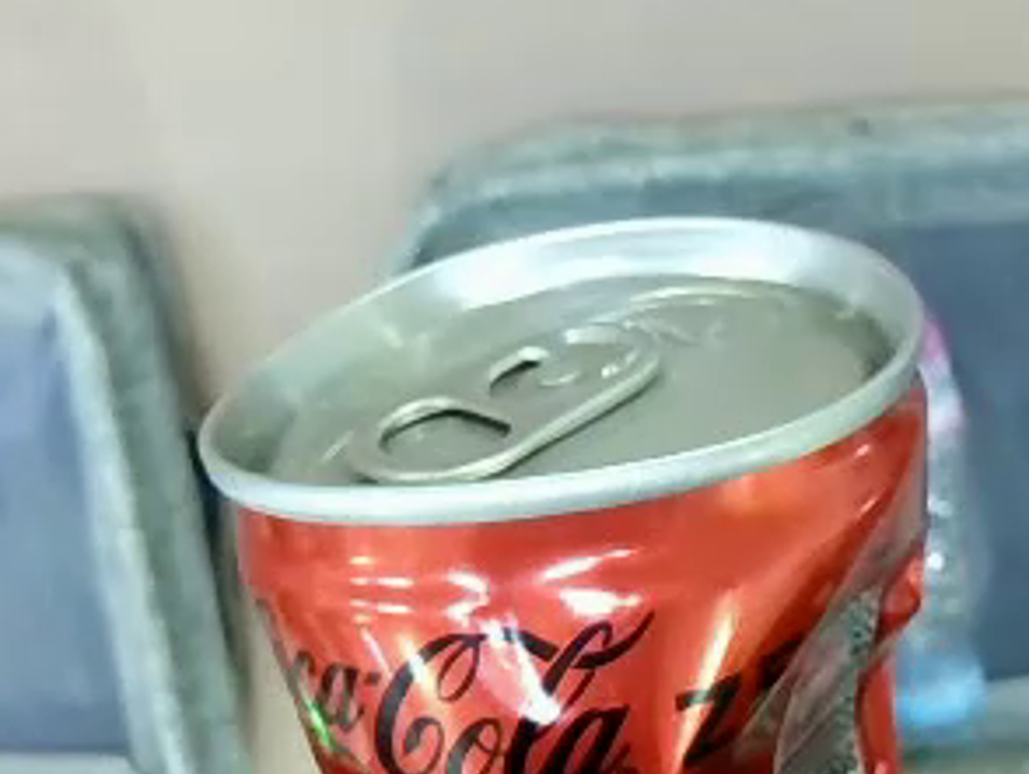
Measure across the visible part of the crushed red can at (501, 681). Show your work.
True size ≈ 5.4 cm
Edge pixels: (289, 680), (888, 685)
Size in pixels = √((888 − 289)² + (685 − 680)²) = 599 px
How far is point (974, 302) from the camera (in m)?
0.40
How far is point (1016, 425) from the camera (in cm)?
40.7
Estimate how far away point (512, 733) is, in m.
0.10
